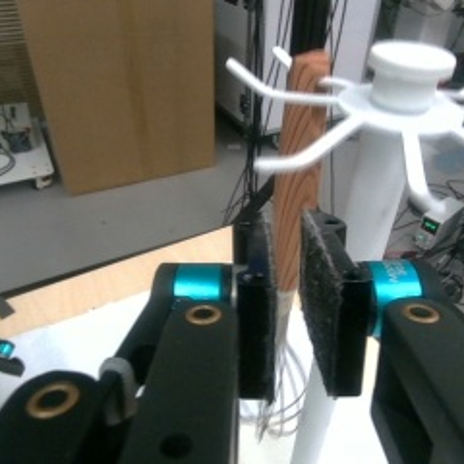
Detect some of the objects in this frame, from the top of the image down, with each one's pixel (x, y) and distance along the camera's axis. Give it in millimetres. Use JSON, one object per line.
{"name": "cardboard box", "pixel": [126, 87], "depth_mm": 1716}
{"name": "black electronic device", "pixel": [20, 140], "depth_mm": 2020}

